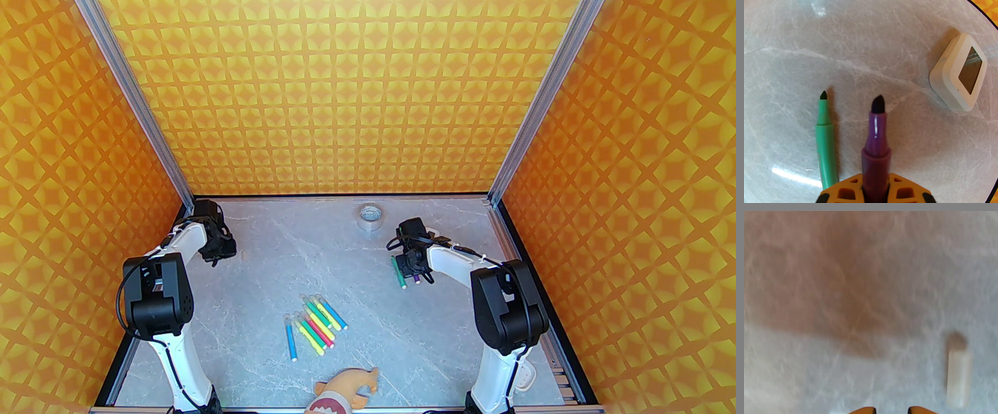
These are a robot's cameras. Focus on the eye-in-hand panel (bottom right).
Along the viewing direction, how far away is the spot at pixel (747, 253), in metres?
0.125 metres
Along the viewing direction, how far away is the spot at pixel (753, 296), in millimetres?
128 millimetres
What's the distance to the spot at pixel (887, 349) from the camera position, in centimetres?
13.0 centimetres
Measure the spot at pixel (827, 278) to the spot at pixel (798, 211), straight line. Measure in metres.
0.049 metres
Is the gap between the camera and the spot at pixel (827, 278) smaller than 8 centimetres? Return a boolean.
false
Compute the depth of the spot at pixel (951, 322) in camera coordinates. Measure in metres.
0.128 metres
